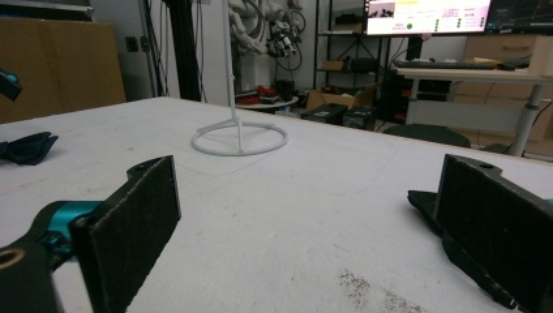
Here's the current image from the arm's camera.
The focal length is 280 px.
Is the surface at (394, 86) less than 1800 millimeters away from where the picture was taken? no
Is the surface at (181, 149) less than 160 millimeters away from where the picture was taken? no
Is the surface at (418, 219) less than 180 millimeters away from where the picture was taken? no
